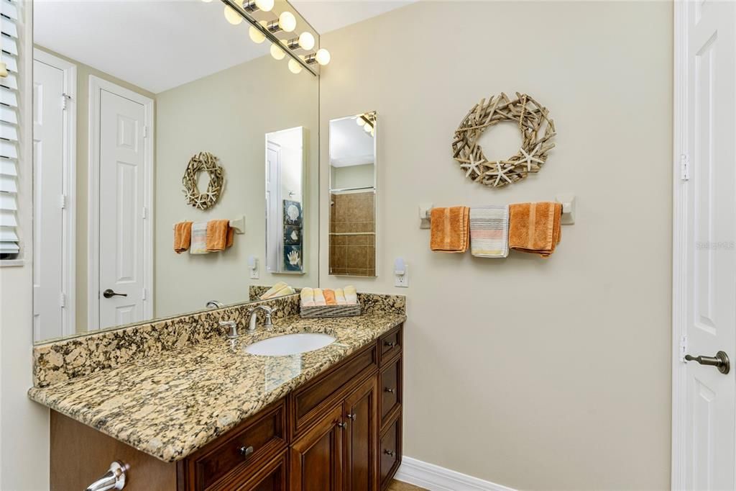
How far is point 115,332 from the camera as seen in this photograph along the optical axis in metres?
1.05

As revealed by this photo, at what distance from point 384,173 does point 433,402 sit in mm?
1371

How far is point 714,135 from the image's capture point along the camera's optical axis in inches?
44.3

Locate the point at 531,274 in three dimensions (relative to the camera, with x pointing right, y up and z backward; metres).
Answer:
(0.82, -0.15, -1.61)

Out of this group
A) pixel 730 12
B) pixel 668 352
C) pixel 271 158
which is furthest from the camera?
pixel 271 158

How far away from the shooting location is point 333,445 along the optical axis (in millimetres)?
1237

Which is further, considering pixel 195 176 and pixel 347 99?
pixel 347 99

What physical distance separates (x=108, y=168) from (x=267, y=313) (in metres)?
0.92

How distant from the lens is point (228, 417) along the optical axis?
2.44ft

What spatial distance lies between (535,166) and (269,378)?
4.90ft

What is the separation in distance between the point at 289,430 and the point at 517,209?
1342mm

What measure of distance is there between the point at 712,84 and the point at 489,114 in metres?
0.80

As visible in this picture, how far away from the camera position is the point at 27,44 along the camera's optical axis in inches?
34.5

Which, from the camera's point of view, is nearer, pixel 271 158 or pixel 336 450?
pixel 336 450

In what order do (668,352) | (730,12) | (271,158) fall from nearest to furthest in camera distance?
(730,12), (668,352), (271,158)

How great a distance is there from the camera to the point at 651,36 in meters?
1.39

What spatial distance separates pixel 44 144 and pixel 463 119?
5.58 ft

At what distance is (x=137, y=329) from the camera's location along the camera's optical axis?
1.11 meters

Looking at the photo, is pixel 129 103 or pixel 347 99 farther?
pixel 347 99

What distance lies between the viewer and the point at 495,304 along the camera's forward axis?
169 centimetres

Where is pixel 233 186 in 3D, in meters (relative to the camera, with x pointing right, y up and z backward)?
(-0.66, 0.29, -1.58)

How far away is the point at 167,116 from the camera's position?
1.22 meters

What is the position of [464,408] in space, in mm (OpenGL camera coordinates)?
(532, -895, -1759)
